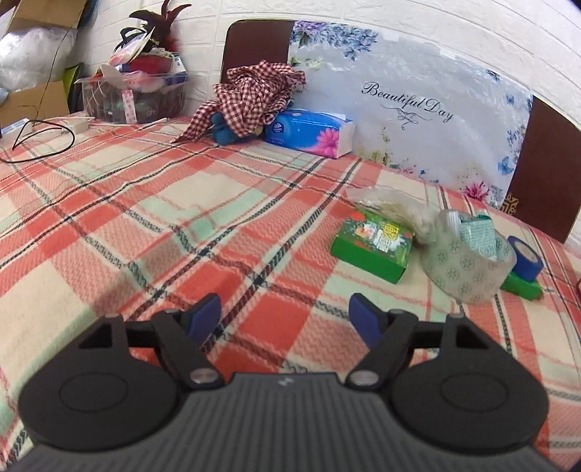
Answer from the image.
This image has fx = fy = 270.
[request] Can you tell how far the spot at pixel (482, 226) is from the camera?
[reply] 19.0cm
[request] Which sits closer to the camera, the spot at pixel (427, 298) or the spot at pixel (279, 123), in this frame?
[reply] The spot at pixel (427, 298)
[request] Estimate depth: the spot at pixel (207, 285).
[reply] 16.5cm
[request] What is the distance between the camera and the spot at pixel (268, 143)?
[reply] 43.7cm
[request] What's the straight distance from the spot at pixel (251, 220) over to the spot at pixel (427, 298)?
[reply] 16.0cm
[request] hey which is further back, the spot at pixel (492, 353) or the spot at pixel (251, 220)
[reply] The spot at pixel (251, 220)
